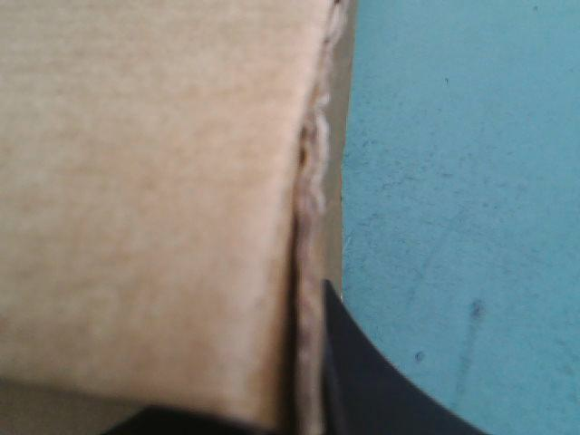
[request] Guess how far the spot at [371, 303] is from the lens. Use cm.
[reply] 22.9
[request] Is the spot at [450, 388] farther from the camera than the spot at [473, 204]?
[reply] No
[request] Pick the farther one: the spot at [441, 208] or the spot at [526, 16].
[reply] spot at [526, 16]
[request] Say the depth of the spot at [571, 211]. Use cm.
[reply] 24.1
